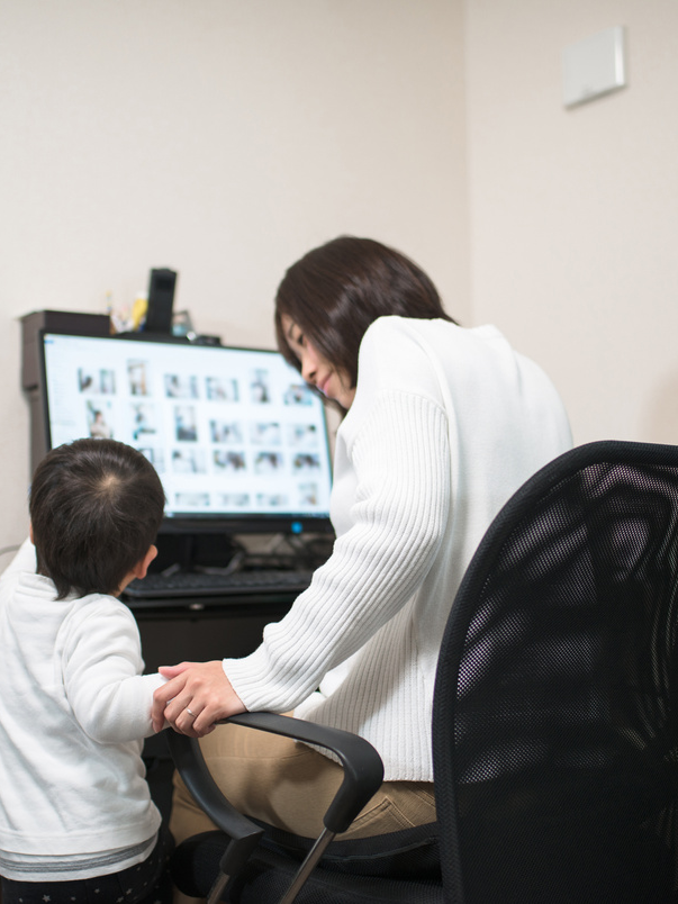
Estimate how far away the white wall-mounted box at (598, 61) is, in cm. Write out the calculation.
Endpoints: (621, 26), (564, 106)
True span ≈ 23.6 cm
Span in pixels = √((621 − 564)² + (106 − 26)²) = 98 px
Focal length ≈ 970 px
Distance = focal length × true span ÷ span in pixels = 970 × 23.6 ÷ 98 = 233.6 cm
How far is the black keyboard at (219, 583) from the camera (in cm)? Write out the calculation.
Endpoints: (128, 586), (311, 579)
True span ≈ 32.0 cm
Span in pixels = √((311 − 128)² + (586 − 579)²) = 183 px
Distance = focal length × true span ÷ span in pixels = 970 × 32.0 ÷ 183 = 169.6 cm
